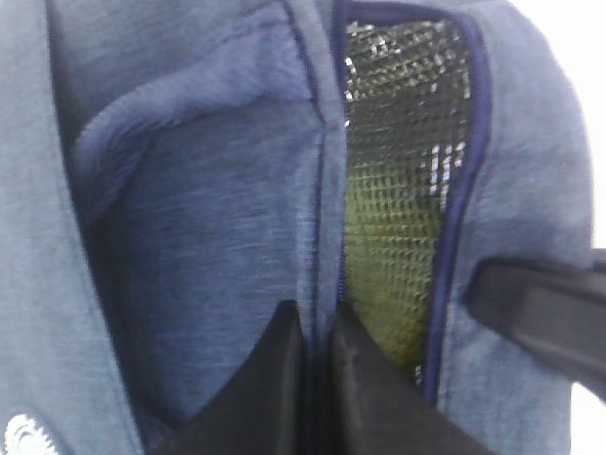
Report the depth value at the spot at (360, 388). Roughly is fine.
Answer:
3 in
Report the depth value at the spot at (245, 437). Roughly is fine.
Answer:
3 in
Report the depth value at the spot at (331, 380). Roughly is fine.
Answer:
4 in
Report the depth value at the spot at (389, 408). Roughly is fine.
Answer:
3 in
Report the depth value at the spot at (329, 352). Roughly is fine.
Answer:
4 in
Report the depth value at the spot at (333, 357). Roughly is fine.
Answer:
4 in
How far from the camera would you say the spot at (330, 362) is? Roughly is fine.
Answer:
4 in
